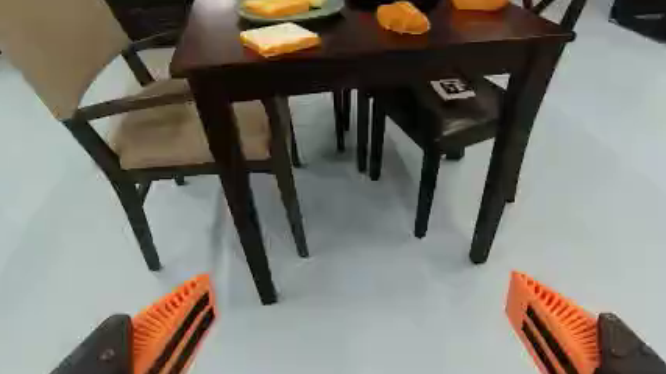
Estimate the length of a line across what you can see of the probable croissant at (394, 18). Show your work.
Physical span ≈ 11.1 cm
Edge pixels: (376, 18), (428, 18)
Span in the image = 428 - 376 = 52 px
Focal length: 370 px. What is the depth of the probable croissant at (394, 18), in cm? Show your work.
Distance = focal length * physical span / span in the image = 370 * 11.1 / 52 = 79.0 cm
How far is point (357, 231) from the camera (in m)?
1.385
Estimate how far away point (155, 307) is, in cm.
15.1
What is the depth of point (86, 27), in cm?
92.4
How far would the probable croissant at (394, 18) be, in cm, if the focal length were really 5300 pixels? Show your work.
Distance = focal length * physical span / span in the image = 5300 * 11.1 / 52 = 1131.3 cm
